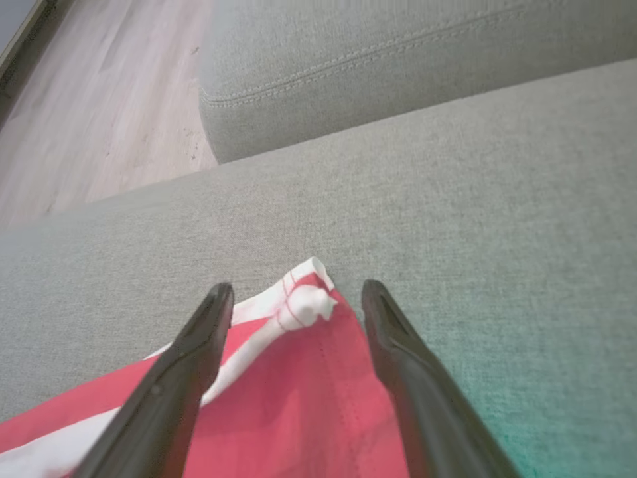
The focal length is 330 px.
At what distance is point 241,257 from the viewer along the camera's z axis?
0.17 m

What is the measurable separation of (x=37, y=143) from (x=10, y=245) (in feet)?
4.67

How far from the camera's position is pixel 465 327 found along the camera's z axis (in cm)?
11.6

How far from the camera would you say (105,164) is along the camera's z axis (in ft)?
3.40

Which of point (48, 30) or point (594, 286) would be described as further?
point (48, 30)

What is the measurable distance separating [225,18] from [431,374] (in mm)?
407

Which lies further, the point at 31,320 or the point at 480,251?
the point at 31,320

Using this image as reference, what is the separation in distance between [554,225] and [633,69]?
91 mm

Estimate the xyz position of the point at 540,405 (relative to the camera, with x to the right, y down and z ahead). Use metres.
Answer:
(0.067, 0.050, 0.099)

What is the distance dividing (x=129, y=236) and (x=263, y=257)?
0.12 meters

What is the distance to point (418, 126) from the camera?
17.5cm

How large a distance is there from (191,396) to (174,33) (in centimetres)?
149.4

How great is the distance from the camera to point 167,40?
1224 mm

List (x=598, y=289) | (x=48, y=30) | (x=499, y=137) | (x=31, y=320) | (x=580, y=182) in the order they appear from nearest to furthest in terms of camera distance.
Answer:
(x=598, y=289) → (x=580, y=182) → (x=499, y=137) → (x=31, y=320) → (x=48, y=30)

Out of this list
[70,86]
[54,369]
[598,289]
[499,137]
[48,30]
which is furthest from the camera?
[48,30]

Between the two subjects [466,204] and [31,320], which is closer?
[466,204]

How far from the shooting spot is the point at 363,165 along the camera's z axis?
0.17 metres

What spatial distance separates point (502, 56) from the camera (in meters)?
0.27

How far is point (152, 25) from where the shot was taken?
4.396 feet

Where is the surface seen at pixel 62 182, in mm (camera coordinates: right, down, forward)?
(-910, -205, 1102)

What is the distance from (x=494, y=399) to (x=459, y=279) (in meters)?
0.04

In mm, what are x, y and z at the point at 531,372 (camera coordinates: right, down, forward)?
(67, 42, 104)

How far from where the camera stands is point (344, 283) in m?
0.14
